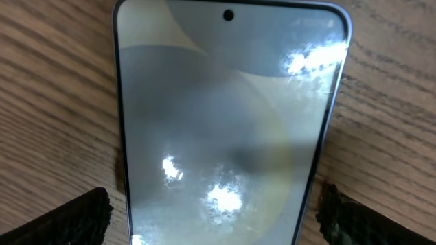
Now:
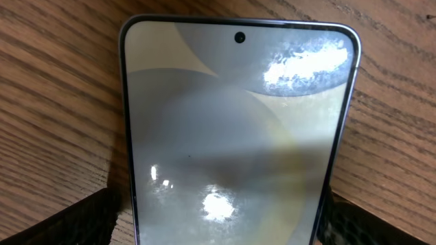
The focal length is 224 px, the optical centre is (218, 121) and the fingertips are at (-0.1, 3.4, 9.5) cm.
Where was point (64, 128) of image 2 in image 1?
[56, 105]
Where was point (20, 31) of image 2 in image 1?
[13, 11]
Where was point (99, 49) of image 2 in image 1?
[85, 29]
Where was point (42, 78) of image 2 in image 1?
[35, 57]
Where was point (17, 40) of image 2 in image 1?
[10, 19]
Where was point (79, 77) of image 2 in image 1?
[68, 56]
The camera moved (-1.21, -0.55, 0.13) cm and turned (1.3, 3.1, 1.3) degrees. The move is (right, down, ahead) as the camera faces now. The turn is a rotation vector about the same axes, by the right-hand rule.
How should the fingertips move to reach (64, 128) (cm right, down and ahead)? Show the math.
Match in image 1: (56, 105)
Lens distortion: small
With the camera's turn undone = (56, 105) rotated by (-1.3, -3.1, -1.3) degrees = (37, 114)
Shift in x = 37 - 64 = -27 px
Pixels from centre = 37 - 218 = -181 px
Depth = (focal length · move right - pixels from centre · move ahead) / shift = (224 · (-1.21) - (-181) · 0.13) / (-27) = (-271.04 - (-23.53)) / (-27) = -247.51 / (-27) = 9.2 cm
Right of the camera = (x - centre x) · depth / focal length = (64 - 218) · 9.2 / 224 = -6.3 cm
Down from the camera = (y - centre y) · depth / focal length = (128 - 121) · 9.2 / 224 = 0.3 cm
From the fingertips = (right, down, depth) - fingertips = (-6.3, 0.3, 9.2) - (-0.1, 3.4, 9.5) = (-6.2, -3.1, -0.3) cm
If I closed now, would that point be between the fingertips? no
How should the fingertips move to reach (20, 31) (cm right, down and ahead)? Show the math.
Match in image 1: (13, 11)
Lens distortion: small
With the camera's turn undone = (13, 11) rotated by (-1.3, -3.1, -1.3) degrees = (-11, 17)
Shift in x = -11 - 20 = -31 px
Pixels from centre = -11 - 218 = -229 px
Depth = (focal length · move right - pixels from centre · move ahead) / shift = (224 · (-1.21) - (-229) · 0.13) / (-31) = (-271.04 - (-29.77)) / (-31) = -241.27 / (-31) = 7.8 cm
Right of the camera ≈ -7.0 cm
Down from the camera ≈ -3.2 cm
From the fingertips = (right, down, depth) - fingertips = (-7.0, -3.2, 7.8) - (-0.1, 3.4, 9.5) = (-6.9, -6.6, -1.7) cm
If I closed now, would that point be between the fingertips? no
